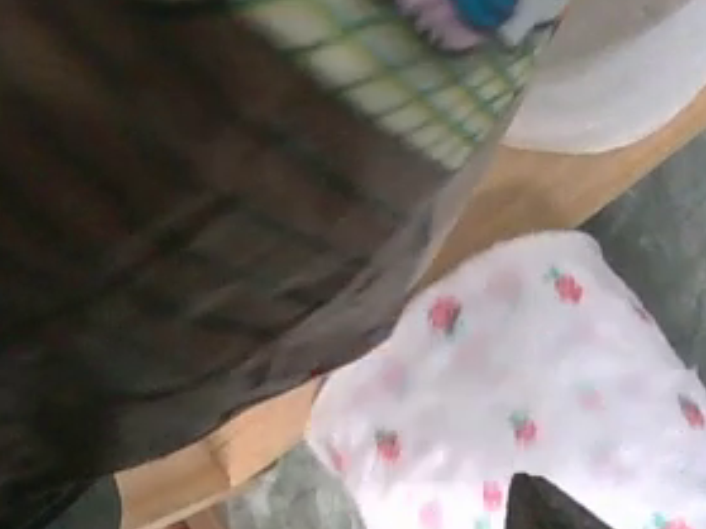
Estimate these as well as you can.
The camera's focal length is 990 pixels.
In this picture, how far from the camera is the point at (504,221)?
0.302 meters
What distance is the point at (654,363) from the camera at?
0.268 meters
Work out which of the point at (684,191) and the point at (666,520) is closer to the camera.
the point at (666,520)
I need to know: is the point at (373,441) over 0.1 meters from the camera? True or false?
true
In this picture, how far from the camera is the point at (651,117)?
0.284 meters
Give an estimate of the distance between the point at (373,441) and the point at (504,221).
0.077 meters
